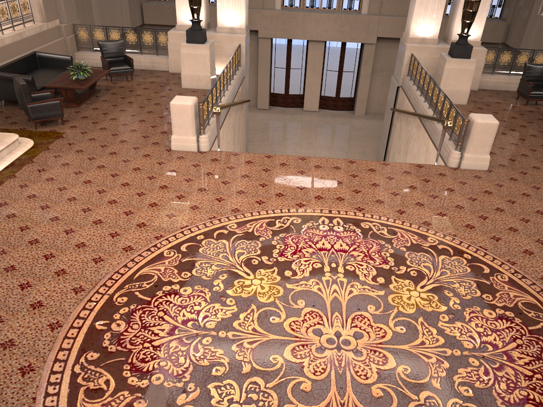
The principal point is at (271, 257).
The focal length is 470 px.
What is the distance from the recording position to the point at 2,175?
6.96 m

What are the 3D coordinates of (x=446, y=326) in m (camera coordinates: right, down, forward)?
(1.73, 0.69, 4.63)

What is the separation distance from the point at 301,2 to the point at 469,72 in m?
9.76

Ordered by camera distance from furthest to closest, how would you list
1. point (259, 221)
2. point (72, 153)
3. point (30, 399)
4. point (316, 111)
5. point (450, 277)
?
point (316, 111), point (72, 153), point (259, 221), point (450, 277), point (30, 399)

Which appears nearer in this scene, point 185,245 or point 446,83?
point 185,245

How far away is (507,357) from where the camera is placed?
432 centimetres

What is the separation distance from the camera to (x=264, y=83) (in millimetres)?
18678

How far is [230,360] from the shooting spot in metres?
4.16

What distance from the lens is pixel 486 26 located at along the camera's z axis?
16948mm

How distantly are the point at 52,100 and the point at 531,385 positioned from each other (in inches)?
335

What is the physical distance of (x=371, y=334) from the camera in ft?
14.8

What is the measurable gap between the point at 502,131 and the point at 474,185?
291 cm

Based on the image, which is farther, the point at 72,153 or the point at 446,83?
the point at 446,83

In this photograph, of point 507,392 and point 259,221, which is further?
point 259,221

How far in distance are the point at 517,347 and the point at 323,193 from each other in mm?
3415

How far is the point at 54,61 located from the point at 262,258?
822 centimetres

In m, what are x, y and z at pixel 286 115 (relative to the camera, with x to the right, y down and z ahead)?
(0.61, -5.69, 18.79)

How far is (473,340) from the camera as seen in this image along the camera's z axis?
14.7 feet

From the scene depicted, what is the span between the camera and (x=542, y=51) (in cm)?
1478

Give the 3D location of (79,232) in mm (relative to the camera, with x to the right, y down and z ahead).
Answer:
(-2371, -305, 5762)

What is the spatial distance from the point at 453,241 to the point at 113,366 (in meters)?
4.29

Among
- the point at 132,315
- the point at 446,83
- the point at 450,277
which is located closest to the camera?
the point at 132,315

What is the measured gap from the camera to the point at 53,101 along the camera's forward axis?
331 inches
